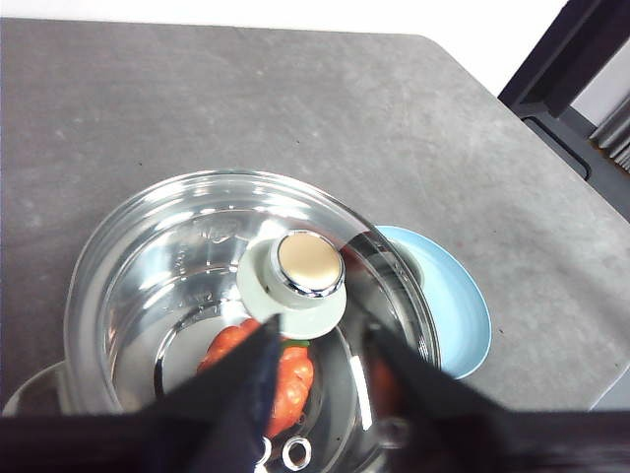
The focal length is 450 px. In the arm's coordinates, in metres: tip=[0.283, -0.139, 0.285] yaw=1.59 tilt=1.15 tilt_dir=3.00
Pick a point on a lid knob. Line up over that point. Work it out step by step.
Lid knob: pixel (306, 263)
Where the gripper would land: below the image
Offset right in the image ~ 0.018 m
Offset up in the image ~ 0.091 m
Image right, in the arm's axes = (cos(yaw), sin(yaw)) = (cos(1.59), sin(1.59)) = (-0.019, 1.000)
Image up, in the arm's axes = (-sin(yaw), cos(yaw)) = (-1.000, -0.019)
Move = offset right * image right + offset up * image up = 0.018 * (-0.019, 1.000) + 0.091 * (-1.000, -0.019) = (-0.091, 0.016) m
Target = tip + move = (0.283, -0.139) + (-0.091, 0.016) = (0.192, -0.123) m
Length of the move = sqrt((-0.091)**2 + 0.016**2) = 0.092 m
Lined up before moving (within 0.02 m)? 0.092 >= 0.02, so no
